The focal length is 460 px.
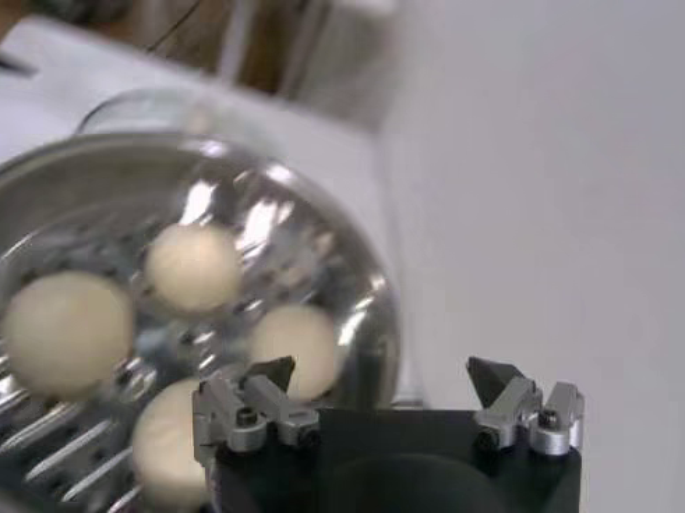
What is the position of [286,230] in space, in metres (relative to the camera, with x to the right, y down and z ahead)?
(-0.052, -0.024, 0.432)

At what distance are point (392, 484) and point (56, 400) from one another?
0.27 m

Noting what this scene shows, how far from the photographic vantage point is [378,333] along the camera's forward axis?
34.6 cm

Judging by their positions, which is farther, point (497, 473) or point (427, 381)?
point (427, 381)

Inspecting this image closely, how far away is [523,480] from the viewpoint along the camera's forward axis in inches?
5.15

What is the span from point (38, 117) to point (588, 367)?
70.4 cm

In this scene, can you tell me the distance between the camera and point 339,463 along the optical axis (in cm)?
13.6

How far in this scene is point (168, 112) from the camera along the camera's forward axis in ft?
2.29

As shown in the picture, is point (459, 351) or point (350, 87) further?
point (350, 87)

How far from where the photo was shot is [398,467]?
0.13 m

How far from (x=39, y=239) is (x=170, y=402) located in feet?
0.57

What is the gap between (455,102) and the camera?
66.4 centimetres

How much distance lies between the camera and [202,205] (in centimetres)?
42.9

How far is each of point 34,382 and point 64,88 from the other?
0.53m

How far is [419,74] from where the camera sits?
795 mm

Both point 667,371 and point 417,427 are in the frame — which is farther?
point 667,371

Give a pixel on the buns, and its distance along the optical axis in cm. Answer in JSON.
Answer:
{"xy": [190, 264], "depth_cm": 35.2}

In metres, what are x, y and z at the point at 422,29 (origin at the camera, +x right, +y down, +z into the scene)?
(0.146, -0.414, 0.828)
